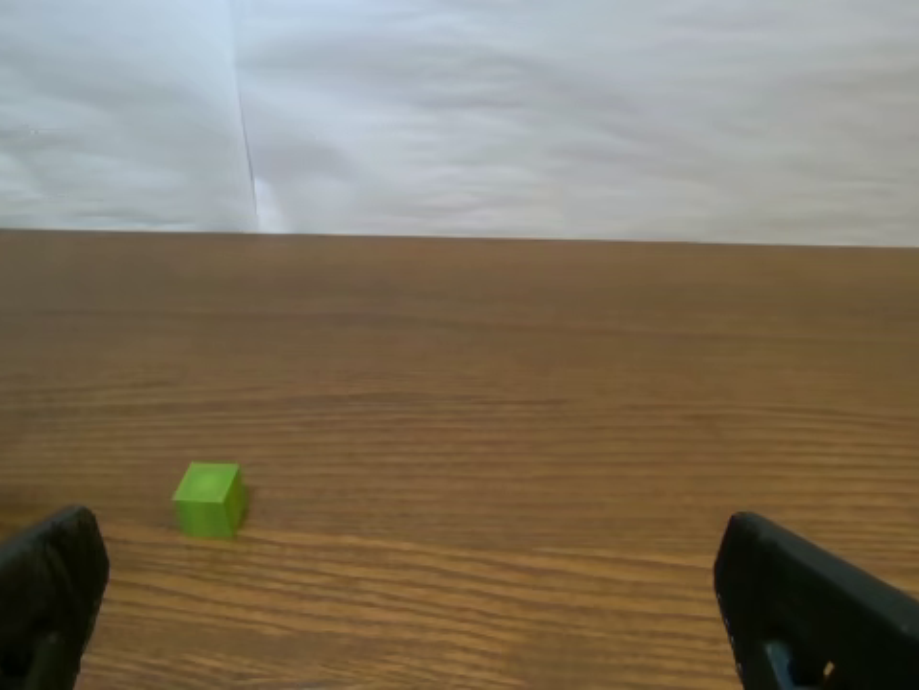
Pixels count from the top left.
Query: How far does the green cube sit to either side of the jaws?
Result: Left: 9.9 centimetres.
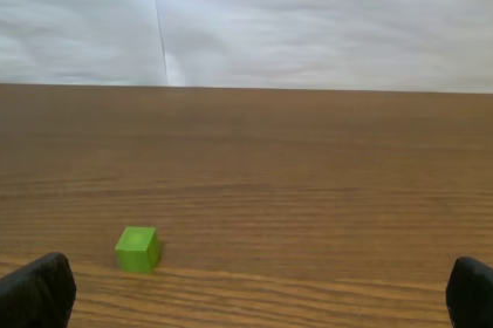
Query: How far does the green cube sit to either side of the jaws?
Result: Left: 9.9 centimetres.
